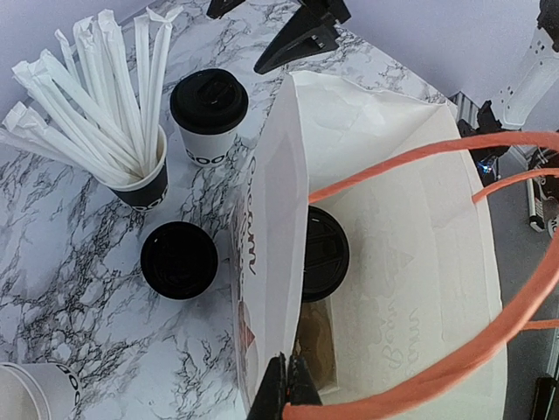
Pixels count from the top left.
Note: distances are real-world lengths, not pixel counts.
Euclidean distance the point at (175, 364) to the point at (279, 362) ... 29.0 cm.
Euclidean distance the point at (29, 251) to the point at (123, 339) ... 18.5 cm.
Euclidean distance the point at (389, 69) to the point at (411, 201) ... 48.5 cm.
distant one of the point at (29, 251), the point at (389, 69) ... The point at (389, 69).
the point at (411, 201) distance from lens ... 22.6 cm.
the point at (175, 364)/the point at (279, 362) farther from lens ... The point at (175, 364).
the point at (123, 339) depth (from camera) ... 30.1 cm.
